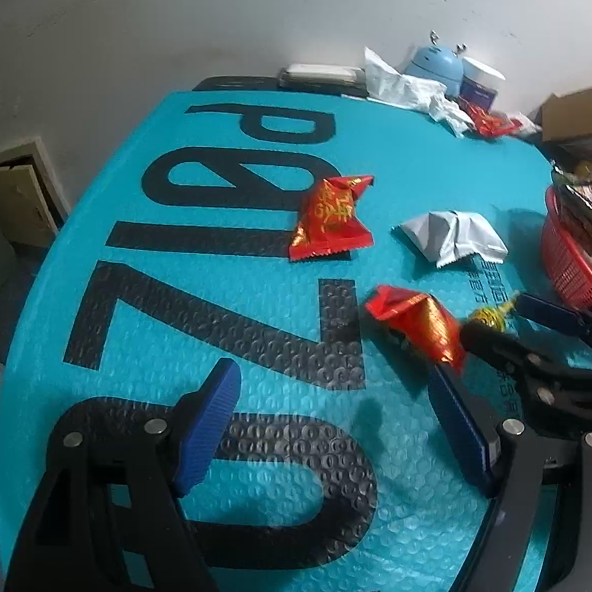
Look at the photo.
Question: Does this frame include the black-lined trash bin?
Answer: No

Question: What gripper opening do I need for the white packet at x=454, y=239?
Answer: 3.5 cm

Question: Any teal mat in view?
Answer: Yes

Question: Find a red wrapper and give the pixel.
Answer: x=492, y=123

